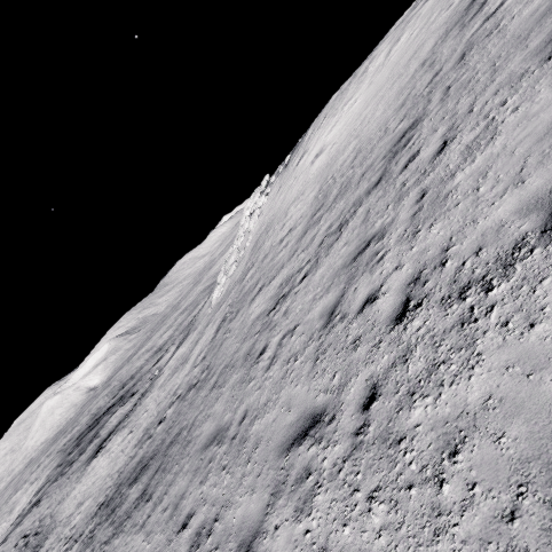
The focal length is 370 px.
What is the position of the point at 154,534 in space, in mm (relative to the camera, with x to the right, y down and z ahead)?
(-2957, 6211, 8543)

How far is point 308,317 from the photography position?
8389 mm

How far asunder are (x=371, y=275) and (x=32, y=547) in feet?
105

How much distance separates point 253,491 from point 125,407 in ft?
123

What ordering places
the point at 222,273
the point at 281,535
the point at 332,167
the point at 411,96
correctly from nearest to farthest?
the point at 281,535, the point at 411,96, the point at 332,167, the point at 222,273

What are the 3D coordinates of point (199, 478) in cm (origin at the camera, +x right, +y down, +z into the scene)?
(-177, 462, 822)

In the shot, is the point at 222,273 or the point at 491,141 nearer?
the point at 491,141

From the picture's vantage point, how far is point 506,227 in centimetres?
470

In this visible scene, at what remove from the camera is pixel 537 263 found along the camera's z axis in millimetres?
3979

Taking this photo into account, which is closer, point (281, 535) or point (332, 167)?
point (281, 535)

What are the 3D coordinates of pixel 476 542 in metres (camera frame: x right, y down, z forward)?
(1.46, 1.96, 2.87)

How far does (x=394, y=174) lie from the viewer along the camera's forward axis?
916cm

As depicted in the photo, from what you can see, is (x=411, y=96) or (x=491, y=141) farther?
(x=411, y=96)

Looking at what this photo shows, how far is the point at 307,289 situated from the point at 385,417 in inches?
212

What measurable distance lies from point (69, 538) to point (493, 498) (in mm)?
22857

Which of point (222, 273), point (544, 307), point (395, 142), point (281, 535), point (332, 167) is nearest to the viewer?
point (544, 307)

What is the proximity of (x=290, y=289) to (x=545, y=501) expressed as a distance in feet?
27.9

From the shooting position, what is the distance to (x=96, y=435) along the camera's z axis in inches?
1543

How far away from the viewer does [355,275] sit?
24.9 feet

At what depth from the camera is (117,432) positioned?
87.7 feet

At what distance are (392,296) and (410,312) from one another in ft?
2.24

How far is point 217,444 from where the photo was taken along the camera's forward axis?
8.55 metres

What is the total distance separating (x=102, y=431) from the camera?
37.7 metres
